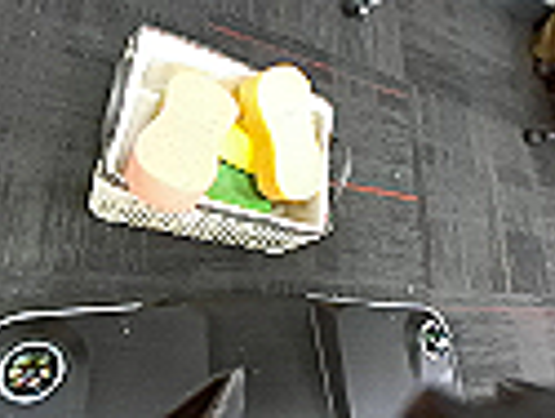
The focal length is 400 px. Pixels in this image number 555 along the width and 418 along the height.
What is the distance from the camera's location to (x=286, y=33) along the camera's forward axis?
1035mm

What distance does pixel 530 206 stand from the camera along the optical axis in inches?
53.78

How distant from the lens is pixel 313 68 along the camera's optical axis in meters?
1.048

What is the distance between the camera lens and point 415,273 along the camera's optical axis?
40.52 inches

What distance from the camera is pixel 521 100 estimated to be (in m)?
1.531

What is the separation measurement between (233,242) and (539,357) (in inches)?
41.38

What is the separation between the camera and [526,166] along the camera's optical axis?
4.662 ft

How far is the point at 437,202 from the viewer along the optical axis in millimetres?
1142

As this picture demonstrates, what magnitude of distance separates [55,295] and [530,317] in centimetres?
129.6

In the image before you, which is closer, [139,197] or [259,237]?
[139,197]

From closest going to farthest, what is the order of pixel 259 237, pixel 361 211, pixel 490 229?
pixel 259 237
pixel 361 211
pixel 490 229

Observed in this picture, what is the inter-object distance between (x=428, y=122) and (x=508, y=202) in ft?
1.340

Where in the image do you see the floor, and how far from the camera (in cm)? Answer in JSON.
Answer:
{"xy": [19, 242], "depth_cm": 64.5}

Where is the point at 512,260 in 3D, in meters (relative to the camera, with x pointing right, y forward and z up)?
(0.755, 1.241, -0.164)

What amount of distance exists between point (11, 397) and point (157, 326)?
14.4 cm

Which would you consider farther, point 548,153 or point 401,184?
point 548,153

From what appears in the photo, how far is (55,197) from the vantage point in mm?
686

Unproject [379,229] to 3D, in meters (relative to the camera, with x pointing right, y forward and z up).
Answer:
(0.263, 1.014, -0.052)

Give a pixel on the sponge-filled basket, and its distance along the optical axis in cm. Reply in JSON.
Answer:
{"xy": [215, 144], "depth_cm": 60.0}
